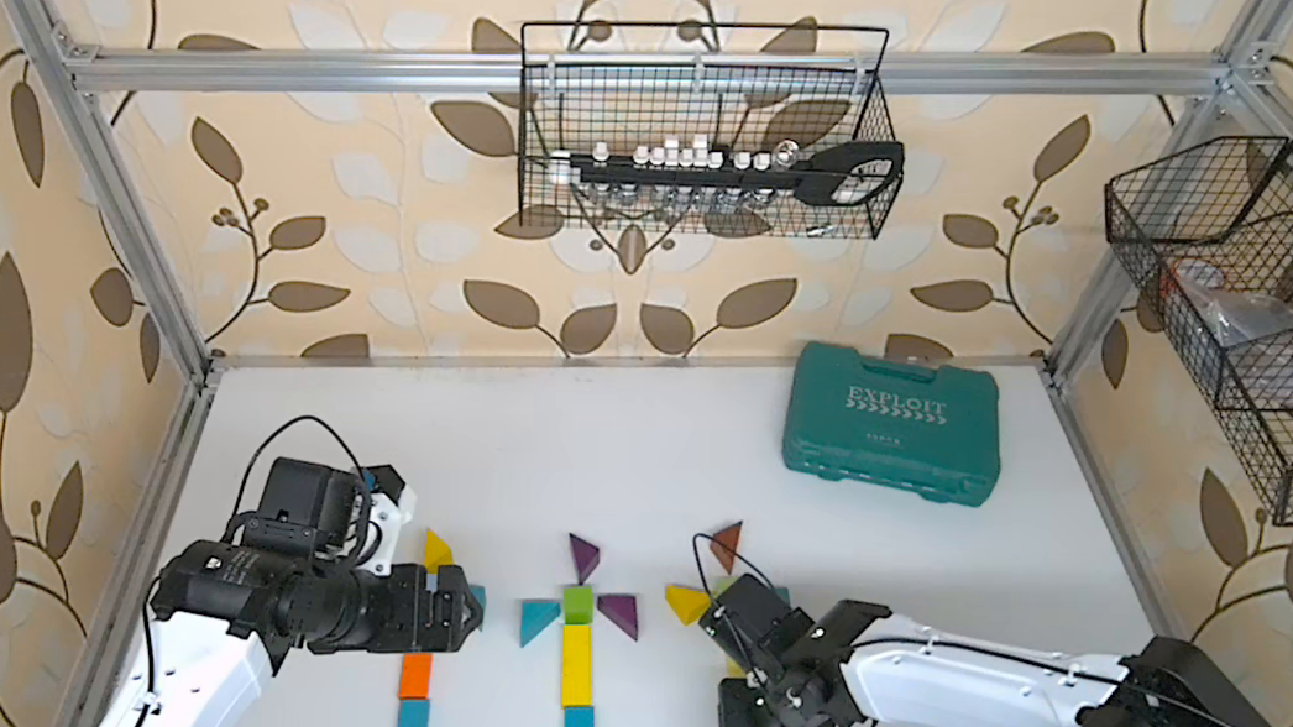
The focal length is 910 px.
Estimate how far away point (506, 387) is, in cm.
122.1
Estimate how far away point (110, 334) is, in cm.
108.0
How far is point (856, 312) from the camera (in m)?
1.196
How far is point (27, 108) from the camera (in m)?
0.922
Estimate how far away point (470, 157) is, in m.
1.026
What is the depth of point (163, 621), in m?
0.516
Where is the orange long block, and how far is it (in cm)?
(417, 673), 94.9 cm
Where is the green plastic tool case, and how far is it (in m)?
(849, 417), 1.109 m
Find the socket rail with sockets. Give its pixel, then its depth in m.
(844, 172), 0.837 m
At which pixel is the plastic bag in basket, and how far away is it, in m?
(1281, 354), 0.713 m
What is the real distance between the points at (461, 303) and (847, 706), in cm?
74.3
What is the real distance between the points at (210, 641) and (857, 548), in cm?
76.3
